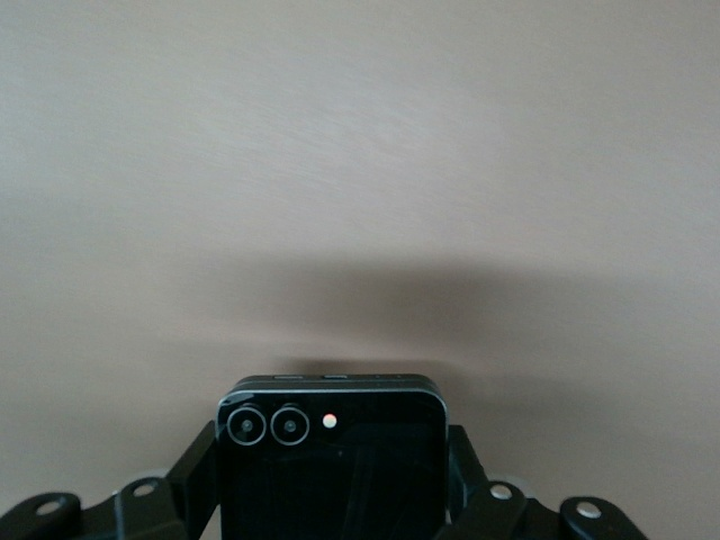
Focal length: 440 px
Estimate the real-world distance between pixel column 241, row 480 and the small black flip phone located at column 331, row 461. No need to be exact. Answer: That's roughly 3 cm.
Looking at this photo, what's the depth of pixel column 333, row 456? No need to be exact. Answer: Its depth is about 13 cm.
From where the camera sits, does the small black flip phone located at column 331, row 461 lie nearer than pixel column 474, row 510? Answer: No
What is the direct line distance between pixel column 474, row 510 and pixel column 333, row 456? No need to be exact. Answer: They're about 5 cm apart.
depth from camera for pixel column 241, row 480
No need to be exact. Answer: Depth: 13 cm.
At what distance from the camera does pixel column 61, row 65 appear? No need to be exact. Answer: Somewhere near 18 cm.
